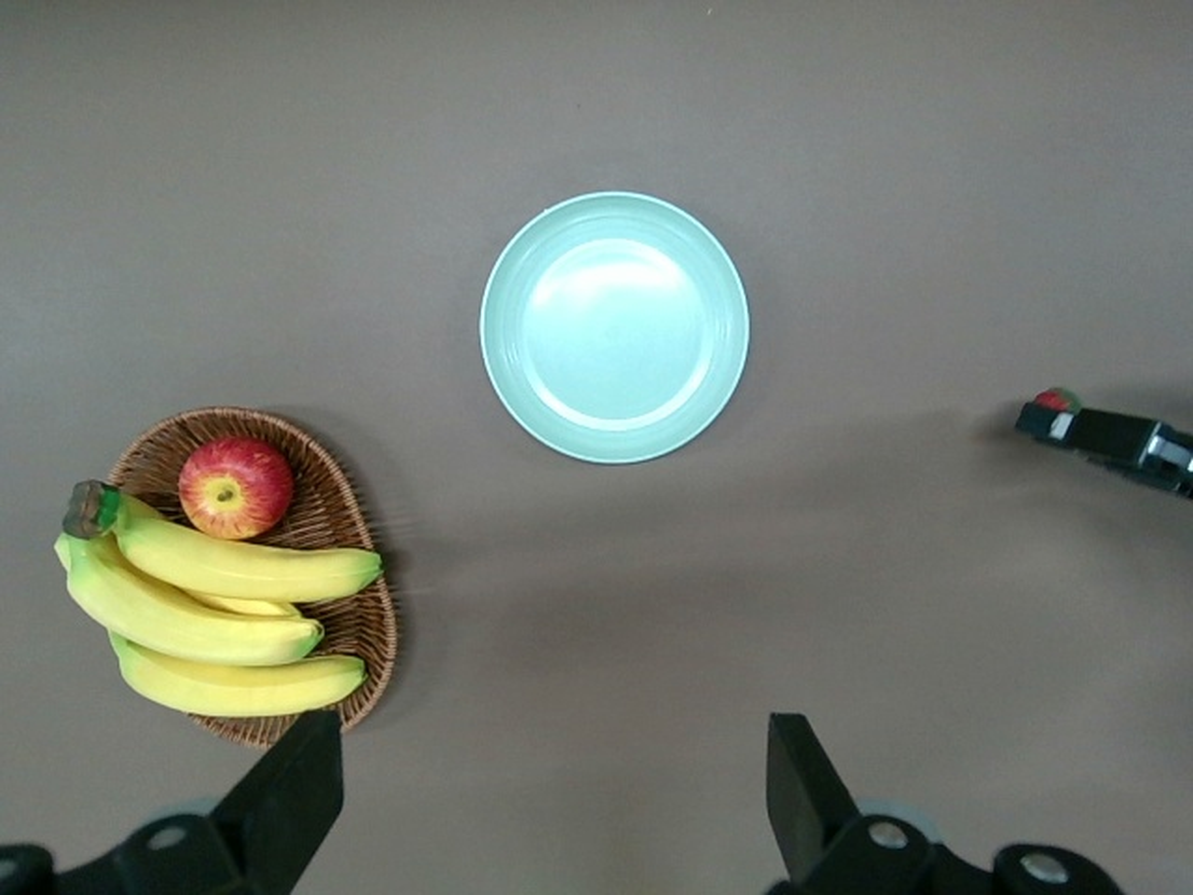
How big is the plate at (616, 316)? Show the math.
Actual size ≈ 19.9 cm
Edge pixels: (615, 192), (615, 463)
Size in the image = 463 − 192 = 271 px
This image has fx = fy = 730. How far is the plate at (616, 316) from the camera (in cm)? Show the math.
Distance = focal length × actual size ÷ size in the image = 730 × 19.9 ÷ 271 = 53.6 cm
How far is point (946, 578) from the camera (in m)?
0.575
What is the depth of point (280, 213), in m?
0.547
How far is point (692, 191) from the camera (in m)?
0.539
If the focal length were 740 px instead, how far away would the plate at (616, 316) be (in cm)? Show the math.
Distance = focal length × actual size ÷ size in the image = 740 × 19.9 ÷ 271 = 54.3 cm
